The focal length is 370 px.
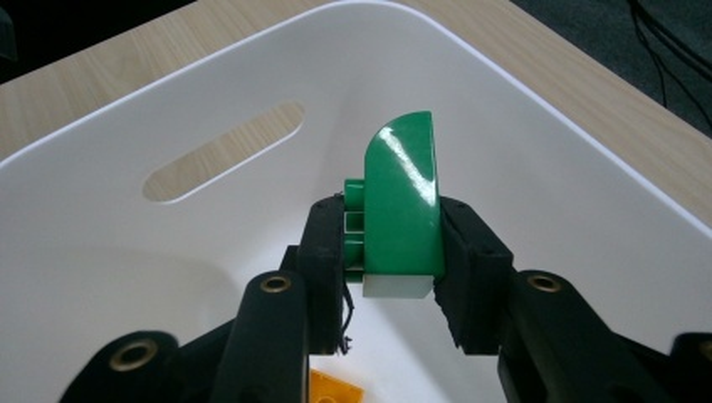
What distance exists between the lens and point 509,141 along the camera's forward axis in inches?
5.50

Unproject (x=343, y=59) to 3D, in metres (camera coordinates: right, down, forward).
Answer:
(-0.005, -0.065, 0.167)

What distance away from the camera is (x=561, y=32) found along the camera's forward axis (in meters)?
1.23

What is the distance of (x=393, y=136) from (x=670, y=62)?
1503mm

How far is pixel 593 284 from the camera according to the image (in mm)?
145

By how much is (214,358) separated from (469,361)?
0.624ft

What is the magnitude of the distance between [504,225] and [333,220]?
0.372 ft

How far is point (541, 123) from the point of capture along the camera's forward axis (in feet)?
0.40

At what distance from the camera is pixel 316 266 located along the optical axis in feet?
0.24

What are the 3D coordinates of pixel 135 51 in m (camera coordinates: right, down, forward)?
(-0.214, -0.146, 0.353)

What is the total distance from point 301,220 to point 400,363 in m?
0.11

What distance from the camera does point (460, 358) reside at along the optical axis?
0.22 m

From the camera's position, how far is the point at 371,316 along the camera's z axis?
230 millimetres

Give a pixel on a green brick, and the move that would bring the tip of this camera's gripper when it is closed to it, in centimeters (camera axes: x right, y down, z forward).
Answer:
(403, 202), offset (0.4, -0.6, -1.6)

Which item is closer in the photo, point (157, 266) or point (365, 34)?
point (365, 34)

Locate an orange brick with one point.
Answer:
[333,392]

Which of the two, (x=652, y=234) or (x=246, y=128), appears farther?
(x=246, y=128)

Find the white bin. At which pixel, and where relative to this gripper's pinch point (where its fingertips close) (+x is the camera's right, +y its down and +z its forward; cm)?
[103,252], offset (-12.0, 1.6, 4.8)

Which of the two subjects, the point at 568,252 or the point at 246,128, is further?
the point at 246,128

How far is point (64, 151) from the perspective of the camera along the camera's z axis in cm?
12.5
